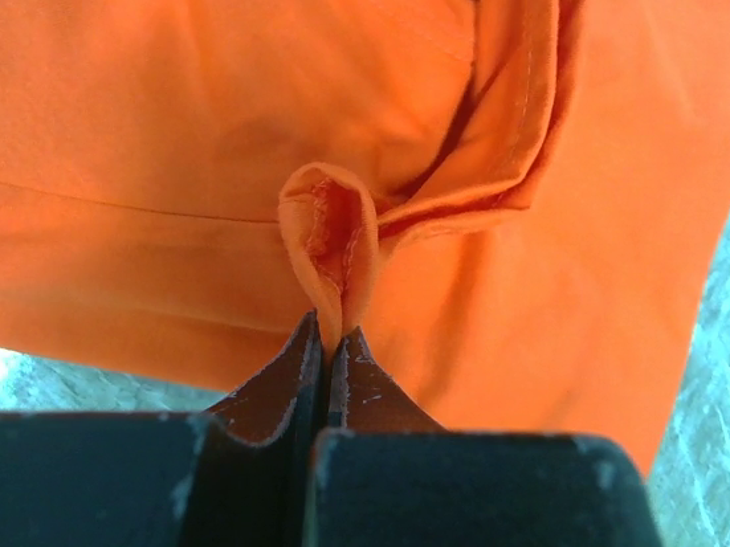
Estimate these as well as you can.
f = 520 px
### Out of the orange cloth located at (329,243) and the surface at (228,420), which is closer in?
surface at (228,420)

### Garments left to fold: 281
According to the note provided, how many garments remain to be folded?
281 garments

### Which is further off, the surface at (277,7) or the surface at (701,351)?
surface at (701,351)

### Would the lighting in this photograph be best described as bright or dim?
Bright

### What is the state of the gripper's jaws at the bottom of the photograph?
Closed on the fabric

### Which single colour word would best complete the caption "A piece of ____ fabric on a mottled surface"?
Orange

